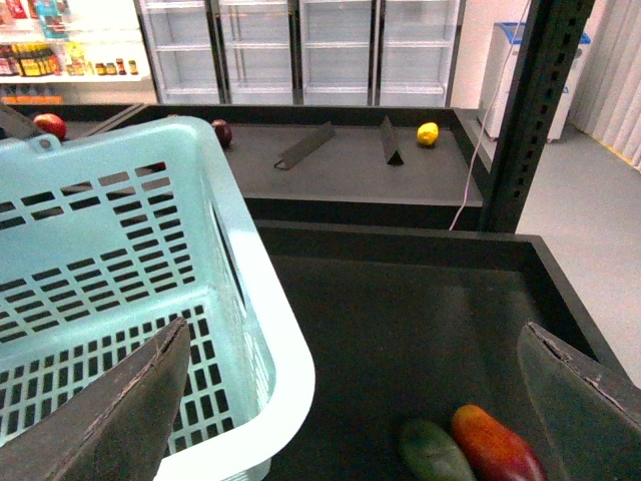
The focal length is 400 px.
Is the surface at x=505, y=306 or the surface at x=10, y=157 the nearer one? The surface at x=10, y=157.
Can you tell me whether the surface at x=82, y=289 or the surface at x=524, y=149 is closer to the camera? The surface at x=82, y=289.
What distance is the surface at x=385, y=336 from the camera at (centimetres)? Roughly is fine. 65cm.
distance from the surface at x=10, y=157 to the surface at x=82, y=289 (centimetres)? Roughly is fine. 15cm.
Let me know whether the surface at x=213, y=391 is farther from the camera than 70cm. No.
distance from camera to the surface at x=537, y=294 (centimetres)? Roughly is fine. 70cm.
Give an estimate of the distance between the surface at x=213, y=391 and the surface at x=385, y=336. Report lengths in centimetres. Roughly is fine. 34cm.
